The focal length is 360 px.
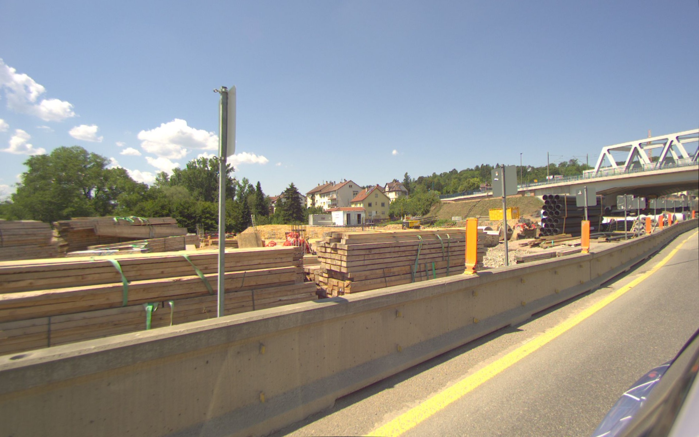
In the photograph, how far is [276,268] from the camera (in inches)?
243

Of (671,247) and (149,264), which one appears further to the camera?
(671,247)

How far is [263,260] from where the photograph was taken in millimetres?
6238

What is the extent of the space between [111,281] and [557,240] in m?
21.2

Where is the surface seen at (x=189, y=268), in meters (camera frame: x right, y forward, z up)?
(-2.41, 5.59, -0.80)

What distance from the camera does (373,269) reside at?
8078mm

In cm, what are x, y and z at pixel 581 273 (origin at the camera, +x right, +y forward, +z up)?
(492, 750, -119)

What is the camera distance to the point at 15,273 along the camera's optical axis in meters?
4.43

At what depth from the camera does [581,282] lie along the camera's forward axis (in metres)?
7.43

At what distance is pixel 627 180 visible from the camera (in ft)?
213

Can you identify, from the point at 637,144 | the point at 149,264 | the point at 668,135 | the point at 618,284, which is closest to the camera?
the point at 149,264

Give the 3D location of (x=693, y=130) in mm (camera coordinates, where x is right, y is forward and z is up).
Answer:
(66694, 69151, 15349)

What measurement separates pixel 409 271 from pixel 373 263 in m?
1.19

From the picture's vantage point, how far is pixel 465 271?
10002 millimetres

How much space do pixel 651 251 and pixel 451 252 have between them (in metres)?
9.73

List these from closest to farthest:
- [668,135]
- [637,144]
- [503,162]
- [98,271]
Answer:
[98,271], [503,162], [668,135], [637,144]

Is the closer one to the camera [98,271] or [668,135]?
[98,271]

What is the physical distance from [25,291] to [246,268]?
281 cm

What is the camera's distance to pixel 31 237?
8.80m

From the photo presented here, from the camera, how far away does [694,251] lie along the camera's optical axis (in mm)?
14881

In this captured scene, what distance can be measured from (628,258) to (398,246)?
7.78 m

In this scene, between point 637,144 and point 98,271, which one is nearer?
point 98,271

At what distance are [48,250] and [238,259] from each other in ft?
22.0
